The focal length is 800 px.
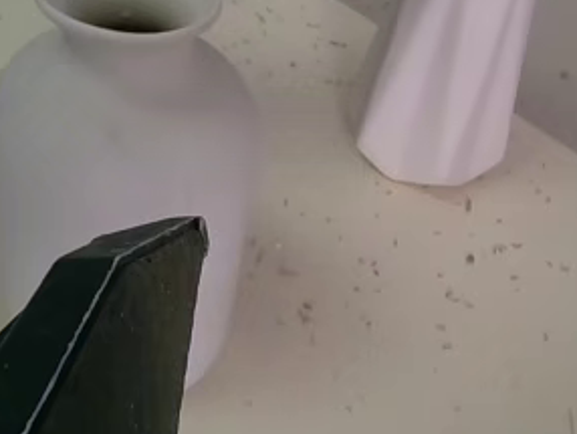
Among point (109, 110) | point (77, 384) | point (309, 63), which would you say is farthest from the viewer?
point (309, 63)

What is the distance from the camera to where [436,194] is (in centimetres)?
38.4

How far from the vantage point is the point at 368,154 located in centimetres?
37.5

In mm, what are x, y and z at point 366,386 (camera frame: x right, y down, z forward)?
(30, 63, 302)

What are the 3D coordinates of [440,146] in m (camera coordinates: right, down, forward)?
(0.070, -0.032, 0.358)

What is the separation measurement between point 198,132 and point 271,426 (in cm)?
12.0

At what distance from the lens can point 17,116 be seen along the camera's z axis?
215mm

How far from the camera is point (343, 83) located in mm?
434

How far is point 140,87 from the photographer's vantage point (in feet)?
0.67

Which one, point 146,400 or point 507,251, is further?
point 507,251

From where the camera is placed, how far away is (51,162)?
0.21 m

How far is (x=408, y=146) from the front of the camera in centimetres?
35.9

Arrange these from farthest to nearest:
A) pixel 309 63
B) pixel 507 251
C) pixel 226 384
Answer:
pixel 309 63 → pixel 507 251 → pixel 226 384

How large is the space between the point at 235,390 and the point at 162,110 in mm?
125

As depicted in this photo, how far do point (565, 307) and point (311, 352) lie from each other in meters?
0.12

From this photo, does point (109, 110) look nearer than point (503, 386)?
Yes

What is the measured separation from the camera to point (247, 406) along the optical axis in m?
0.29

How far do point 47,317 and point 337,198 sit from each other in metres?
0.30

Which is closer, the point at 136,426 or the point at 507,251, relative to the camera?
the point at 136,426

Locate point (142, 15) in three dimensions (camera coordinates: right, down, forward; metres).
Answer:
(-0.040, -0.057, 0.225)

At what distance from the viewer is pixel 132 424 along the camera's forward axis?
0.262ft

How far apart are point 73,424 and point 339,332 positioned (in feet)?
0.84

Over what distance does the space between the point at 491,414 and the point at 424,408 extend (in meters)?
0.03
